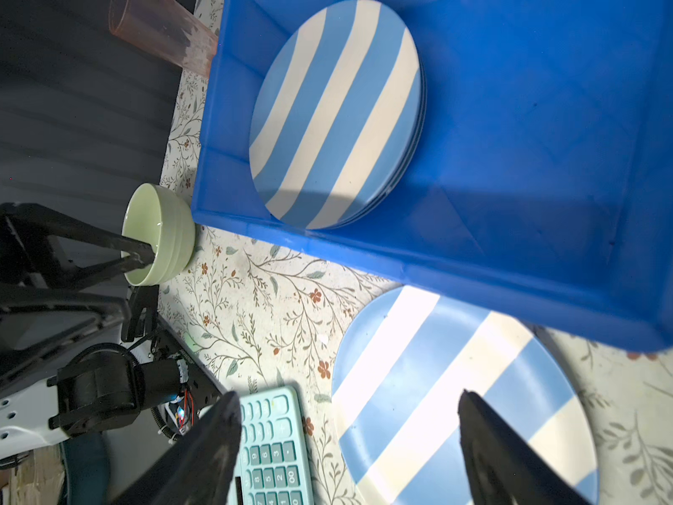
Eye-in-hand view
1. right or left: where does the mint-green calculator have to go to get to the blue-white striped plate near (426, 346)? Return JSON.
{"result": "right"}
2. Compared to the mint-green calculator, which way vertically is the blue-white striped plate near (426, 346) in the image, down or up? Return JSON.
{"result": "up"}
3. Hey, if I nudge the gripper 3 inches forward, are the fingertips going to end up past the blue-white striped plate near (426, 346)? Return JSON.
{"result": false}
